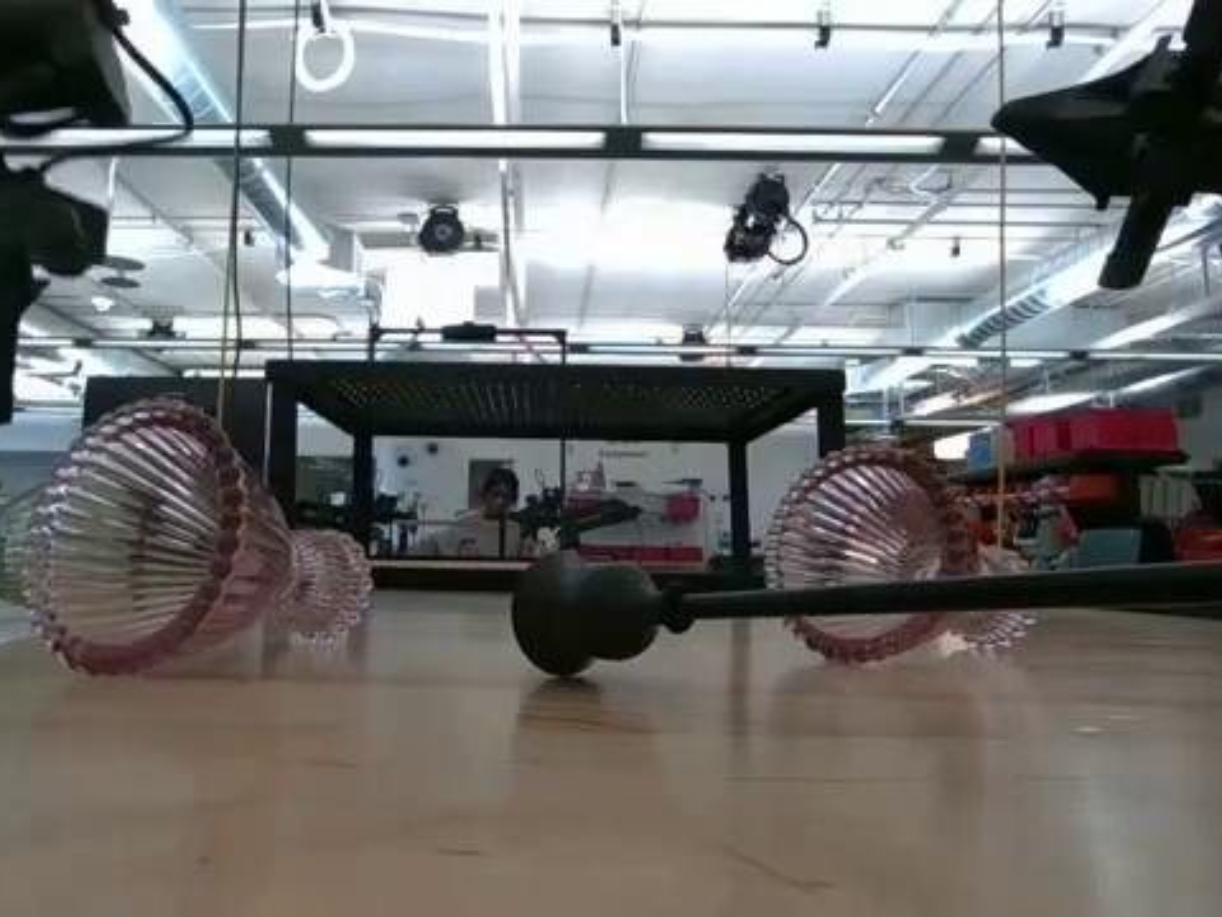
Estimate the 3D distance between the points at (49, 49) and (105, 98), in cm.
3.2
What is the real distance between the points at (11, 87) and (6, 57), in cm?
1.4
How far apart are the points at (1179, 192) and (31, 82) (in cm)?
58.2
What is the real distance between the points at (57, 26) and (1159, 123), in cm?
54.3
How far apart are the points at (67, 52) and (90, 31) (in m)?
0.015
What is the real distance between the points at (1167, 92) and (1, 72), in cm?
56.4
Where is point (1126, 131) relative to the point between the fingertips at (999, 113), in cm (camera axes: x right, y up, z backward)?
2.9, -3.4, 6.0
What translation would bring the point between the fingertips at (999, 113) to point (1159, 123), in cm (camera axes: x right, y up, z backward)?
4.3, -3.1, 6.3
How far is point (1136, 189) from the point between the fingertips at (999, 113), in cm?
8.4
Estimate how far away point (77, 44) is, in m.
0.406
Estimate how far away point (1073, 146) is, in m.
0.451
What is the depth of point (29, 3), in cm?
40.1
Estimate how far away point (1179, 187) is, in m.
0.424
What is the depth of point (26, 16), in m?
0.400
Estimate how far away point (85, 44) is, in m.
0.406
